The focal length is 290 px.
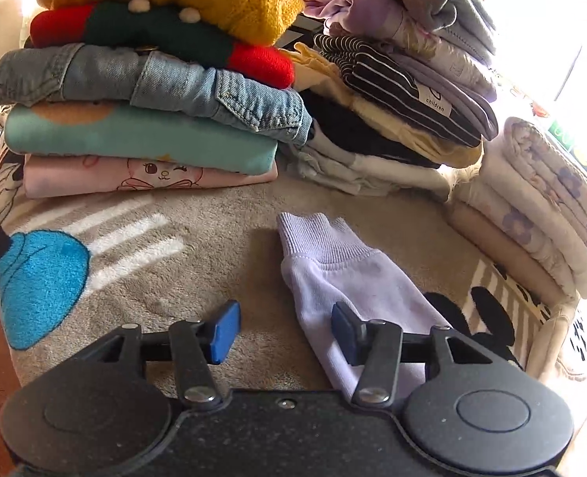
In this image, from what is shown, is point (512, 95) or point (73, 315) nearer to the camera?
point (73, 315)

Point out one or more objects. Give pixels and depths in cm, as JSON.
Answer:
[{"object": "grey plush cartoon-mouse blanket", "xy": [192, 208], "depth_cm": 19.8}]

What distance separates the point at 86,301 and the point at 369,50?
0.299 m

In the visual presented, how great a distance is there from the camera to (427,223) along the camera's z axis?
1.029 ft

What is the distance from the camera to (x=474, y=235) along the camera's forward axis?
0.326 metres

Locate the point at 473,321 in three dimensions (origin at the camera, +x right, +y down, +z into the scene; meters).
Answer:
(0.164, 0.074, 0.221)

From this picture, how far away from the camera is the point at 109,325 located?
0.125 metres

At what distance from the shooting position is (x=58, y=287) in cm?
12.6

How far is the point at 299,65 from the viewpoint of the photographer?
0.826 feet

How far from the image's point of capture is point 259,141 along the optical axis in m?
0.200

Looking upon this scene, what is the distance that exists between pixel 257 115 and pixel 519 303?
1.191 ft

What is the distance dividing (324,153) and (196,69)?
0.489 feet

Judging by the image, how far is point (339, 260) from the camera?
0.621 feet

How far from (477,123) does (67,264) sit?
0.390 m

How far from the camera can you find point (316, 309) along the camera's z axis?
0.158m

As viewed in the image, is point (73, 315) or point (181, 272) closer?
point (73, 315)

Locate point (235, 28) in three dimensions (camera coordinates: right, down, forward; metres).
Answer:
(-0.034, -0.126, 0.140)

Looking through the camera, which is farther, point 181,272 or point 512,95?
point 512,95
